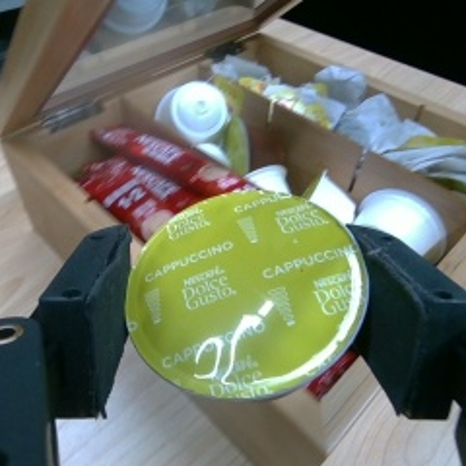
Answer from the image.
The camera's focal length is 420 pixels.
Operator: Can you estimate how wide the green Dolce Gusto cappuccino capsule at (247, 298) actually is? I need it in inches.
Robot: roughly 1.8 inches
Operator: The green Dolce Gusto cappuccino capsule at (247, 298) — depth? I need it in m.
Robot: It's 0.078 metres away.
